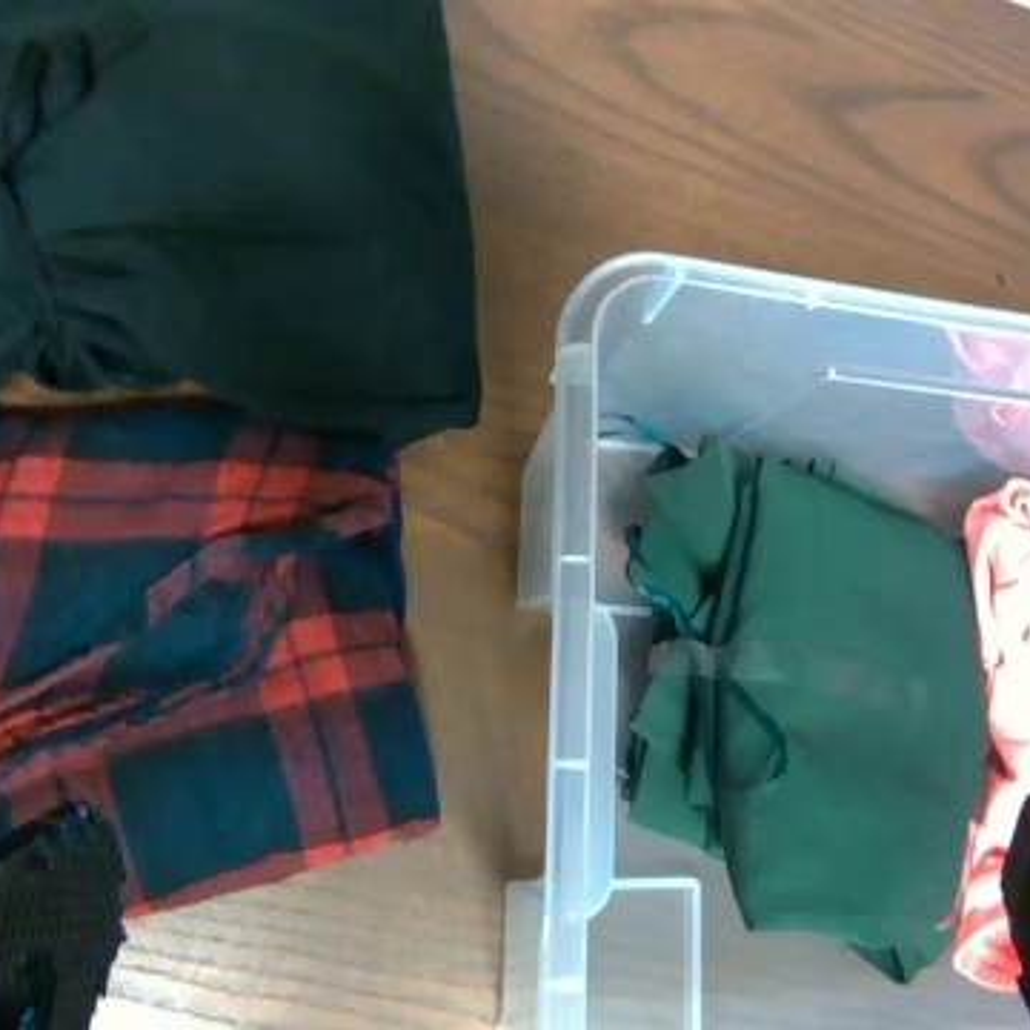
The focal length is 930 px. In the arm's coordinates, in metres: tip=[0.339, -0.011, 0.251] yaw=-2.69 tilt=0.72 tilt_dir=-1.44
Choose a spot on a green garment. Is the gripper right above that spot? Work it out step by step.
Green garment: at (808, 745)
Going straight down, the gripper lands at: (359, 760)
Gap right in the image ≈ 0.149 m
Gap up in the image ≈ 0.005 m
Image right, in the arm's axes = (cos(yaw), sin(yaw)) = (cos(-2.69), sin(-2.69)) = (-0.900, -0.436)
Image up, in the arm's axes = (-sin(yaw), cos(yaw)) = (0.436, -0.900)
Move = gap right · image right + gap up · image up = 0.149 · (-0.900, -0.436) + 0.005 · (0.436, -0.900) = (-0.132, -0.069) m
New position = tip + move = (0.339, -0.011) + (-0.132, -0.069) = (0.207, -0.080) m
Length of the move = √((-0.132)² + (-0.069)²) = 0.149 m
Lined up (within 0.02 m)? 0.149 ≥ 0.02, so no
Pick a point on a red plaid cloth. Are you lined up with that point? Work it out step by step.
Red plaid cloth: at (110, 582)
Going straight down, the gripper lands at: (359, 760)
Gap right in the image ≈ -0.082 m
Gap up in the image ≈ 0.055 m
Image right, in the arm's axes = (cos(yaw), sin(yaw)) = (cos(-2.69), sin(-2.69)) = (-0.900, -0.436)
Image up, in the arm's axes = (-sin(yaw), cos(yaw)) = (0.436, -0.900)
Move = gap right · image right + gap up · image up = -0.082 · (-0.900, -0.436) + 0.055 · (0.436, -0.900) = (0.098, -0.014) m
New position = tip + move = (0.339, -0.011) + (0.098, -0.014) = (0.437, -0.025) m
Length of the move = √(0.098² + (-0.014)²) = 0.099 m
Lined up (within 0.02 m)? 0.099 ≥ 0.02, so no
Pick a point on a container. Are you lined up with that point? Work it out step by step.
Container: at (922, 390)
Going straight down, the gripper lands at: (359, 760)
Gap right in the image ≈ 0.183 m
Gap up in the image ≈ 0.127 m
Image right, in the arm's axes = (cos(yaw), sin(yaw)) = (cos(-2.69), sin(-2.69)) = (-0.900, -0.436)
Image up, in the arm's axes = (-sin(yaw), cos(yaw)) = (0.436, -0.900)
Move = gap right · image right + gap up · image up = 0.183 · (-0.900, -0.436) + 0.127 · (0.436, -0.900) = (-0.109, -0.194) m
New position = tip + move = (0.339, -0.011) + (-0.109, -0.194) = (0.230, -0.205) m
Length of the move = √((-0.109)² + (-0.194)²) = 0.223 m
Lined up (within 0.02 m)? 0.223 ≥ 0.02, so no
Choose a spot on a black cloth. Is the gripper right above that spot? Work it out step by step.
Black cloth: at (84, 190)
Going straight down, the gripper lands at: (359, 760)
Gap right in the image ≈ -0.100 m
Gap up in the image ≈ 0.182 m
Image right, in the arm's axes = (cos(yaw), sin(yaw)) = (cos(-2.69), sin(-2.69)) = (-0.900, -0.436)
Image up, in the arm's axes = (-sin(yaw), cos(yaw)) = (0.436, -0.900)
Move = gap right · image right + gap up · image up = -0.100 · (-0.900, -0.436) + 0.182 · (0.436, -0.900) = (0.169, -0.120) m
New position = tip + move = (0.339, -0.011) + (0.169, -0.120) = (0.508, -0.131) m
Length of the move = √(0.169² + (-0.120)²) = 0.207 m
Lined up (within 0.02 m)? 0.207 ≥ 0.02, so no
